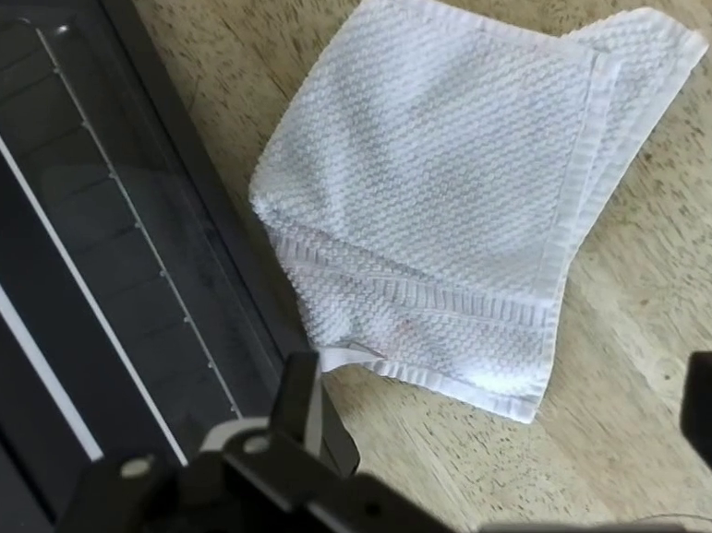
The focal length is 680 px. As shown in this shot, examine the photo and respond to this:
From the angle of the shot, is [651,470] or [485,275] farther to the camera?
[651,470]

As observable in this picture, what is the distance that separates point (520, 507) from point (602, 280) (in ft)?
0.490

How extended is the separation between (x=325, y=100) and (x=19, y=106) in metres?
0.138

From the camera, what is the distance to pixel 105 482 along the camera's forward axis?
104 mm

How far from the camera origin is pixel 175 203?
32.3 cm

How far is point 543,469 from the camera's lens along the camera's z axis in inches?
15.61

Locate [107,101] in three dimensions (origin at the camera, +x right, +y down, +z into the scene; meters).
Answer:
(-0.111, -0.074, 0.310)

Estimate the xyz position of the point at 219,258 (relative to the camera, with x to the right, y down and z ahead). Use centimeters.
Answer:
(-6.7, -0.4, 33.7)

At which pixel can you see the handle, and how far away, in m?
[5,228], 0.187 m

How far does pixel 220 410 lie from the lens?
314 millimetres

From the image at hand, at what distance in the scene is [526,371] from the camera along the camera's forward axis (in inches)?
14.67

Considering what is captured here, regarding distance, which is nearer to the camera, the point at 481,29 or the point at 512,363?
the point at 481,29

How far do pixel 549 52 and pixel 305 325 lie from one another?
0.192 metres

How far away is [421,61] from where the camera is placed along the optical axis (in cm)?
33.2

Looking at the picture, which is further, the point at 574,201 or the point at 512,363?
the point at 512,363

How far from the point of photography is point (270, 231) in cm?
37.1

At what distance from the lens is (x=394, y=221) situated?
354mm
